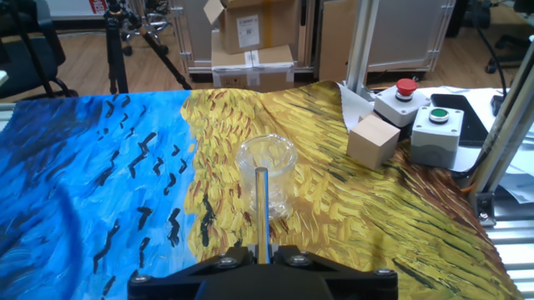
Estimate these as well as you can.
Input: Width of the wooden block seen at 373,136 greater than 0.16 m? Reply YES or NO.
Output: NO.
